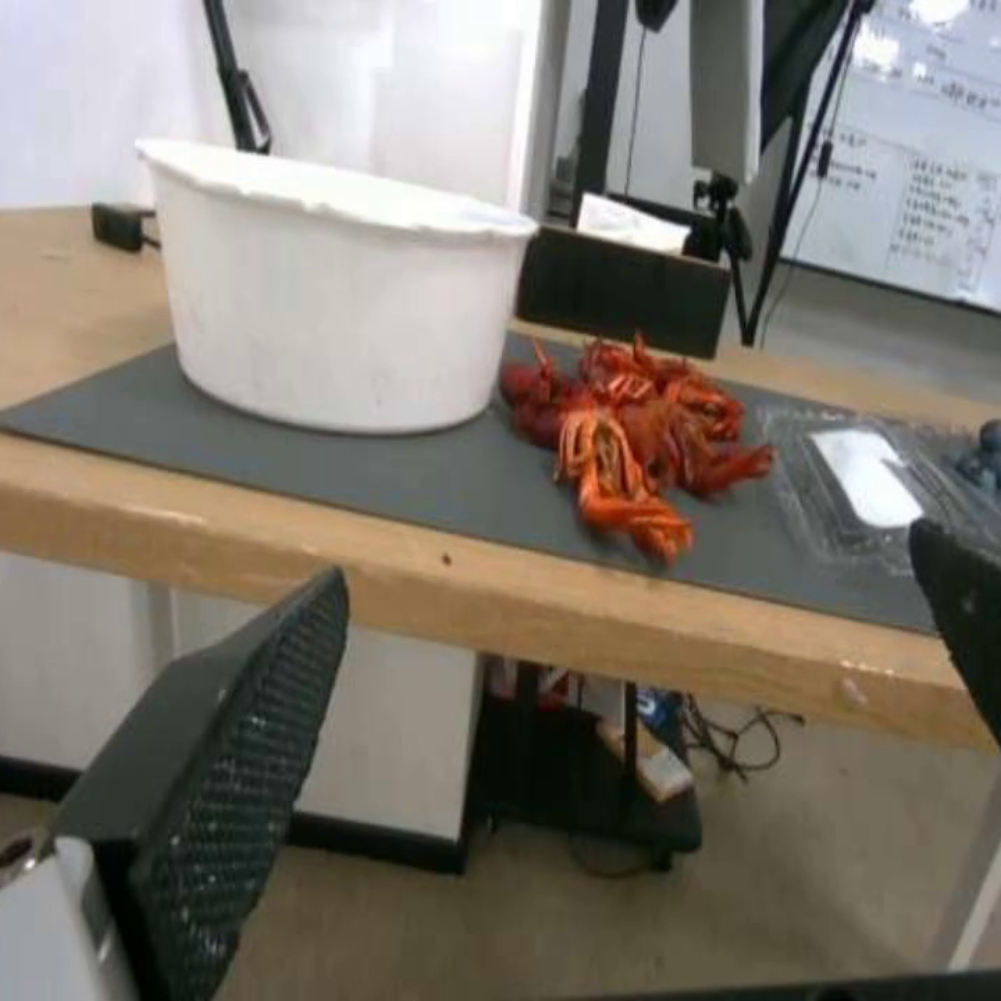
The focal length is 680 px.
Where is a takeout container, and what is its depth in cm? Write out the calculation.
Position in the image: (344, 296)
Opposite edges: (164, 264), (505, 335)
Size in the image = sqrt((505 - 164)**2 + (335 - 264)**2) = 348 px
Real size ~ 18.0 cm
Distance = focal length * real size / size in the image = 680 * 18.0 / 348 = 35.2 cm
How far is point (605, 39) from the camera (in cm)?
92.0
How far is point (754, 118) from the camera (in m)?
1.270
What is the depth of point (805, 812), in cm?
141.9
